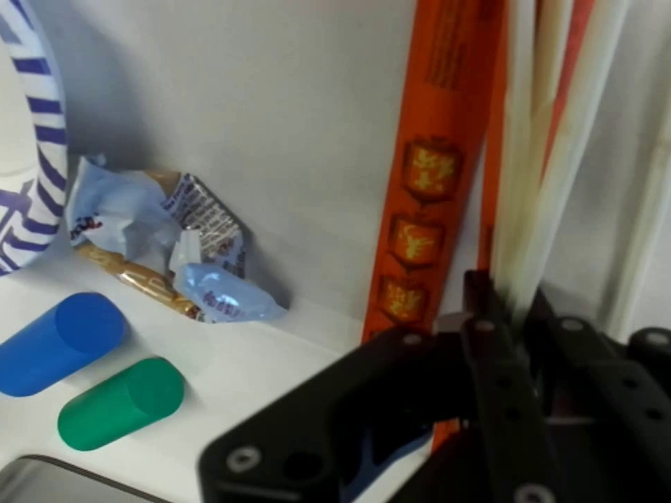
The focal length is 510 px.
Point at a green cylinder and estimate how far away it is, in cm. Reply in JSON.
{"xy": [120, 405], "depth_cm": 23.0}
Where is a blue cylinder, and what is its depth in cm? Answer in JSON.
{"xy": [58, 341], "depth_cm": 21.5}
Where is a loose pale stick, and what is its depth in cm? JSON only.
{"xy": [665, 147], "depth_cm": 15.8}
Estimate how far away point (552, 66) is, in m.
0.127
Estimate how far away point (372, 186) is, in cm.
18.4
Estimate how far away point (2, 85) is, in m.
0.191
